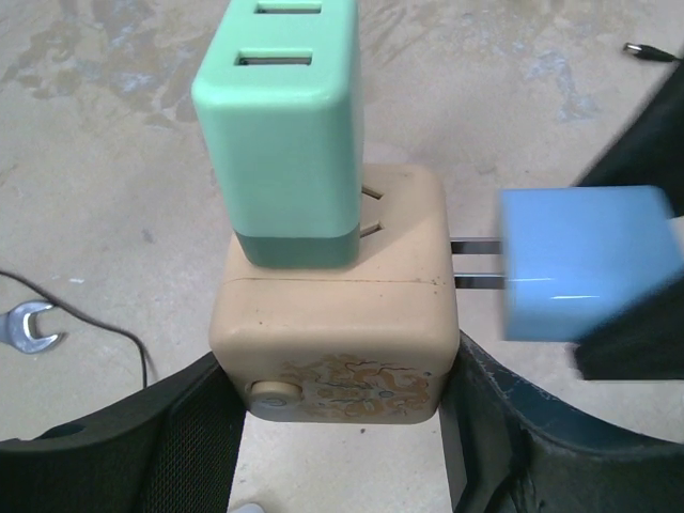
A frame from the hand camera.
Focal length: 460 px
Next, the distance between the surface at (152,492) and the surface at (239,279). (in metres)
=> about 0.044 m
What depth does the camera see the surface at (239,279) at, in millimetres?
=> about 104 mm
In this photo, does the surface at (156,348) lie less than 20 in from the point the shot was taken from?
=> yes
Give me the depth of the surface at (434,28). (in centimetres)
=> about 31.5 cm
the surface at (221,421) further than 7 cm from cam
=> yes
